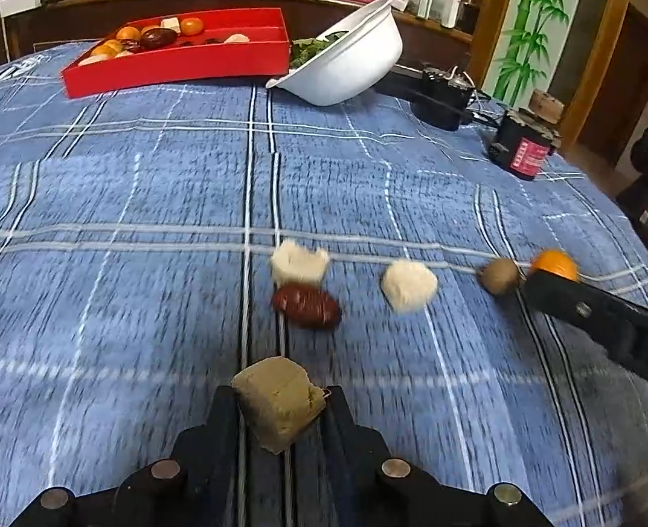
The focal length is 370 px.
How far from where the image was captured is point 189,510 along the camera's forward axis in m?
0.061

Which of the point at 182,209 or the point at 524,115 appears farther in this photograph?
the point at 524,115

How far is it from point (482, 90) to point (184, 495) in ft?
3.062

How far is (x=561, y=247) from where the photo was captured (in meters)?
0.255

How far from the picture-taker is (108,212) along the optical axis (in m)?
0.178

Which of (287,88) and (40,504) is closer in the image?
(40,504)

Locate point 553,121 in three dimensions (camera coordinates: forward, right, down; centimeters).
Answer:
(28.6, 22.1, -13.8)

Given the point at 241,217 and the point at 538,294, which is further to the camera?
the point at 241,217

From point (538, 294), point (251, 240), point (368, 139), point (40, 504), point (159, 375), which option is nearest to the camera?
point (40, 504)

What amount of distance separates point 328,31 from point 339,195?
0.235 m

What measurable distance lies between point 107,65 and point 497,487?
409 mm

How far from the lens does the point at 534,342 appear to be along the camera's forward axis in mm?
177

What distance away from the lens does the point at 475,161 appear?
12.61 inches

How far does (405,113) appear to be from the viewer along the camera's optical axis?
36.2 centimetres

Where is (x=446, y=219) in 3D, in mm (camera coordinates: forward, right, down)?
(237, 82, -30)

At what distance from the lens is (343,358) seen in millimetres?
148

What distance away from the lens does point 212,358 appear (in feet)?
0.441

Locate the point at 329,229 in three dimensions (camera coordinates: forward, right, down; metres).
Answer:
(0.203, 0.003, -0.018)

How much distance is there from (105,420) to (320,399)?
77 millimetres

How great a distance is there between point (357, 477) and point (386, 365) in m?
0.079

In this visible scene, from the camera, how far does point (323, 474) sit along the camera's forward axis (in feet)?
0.369

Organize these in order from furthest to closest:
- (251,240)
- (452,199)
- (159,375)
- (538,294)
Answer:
1. (452,199)
2. (251,240)
3. (538,294)
4. (159,375)

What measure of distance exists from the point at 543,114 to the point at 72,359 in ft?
1.288
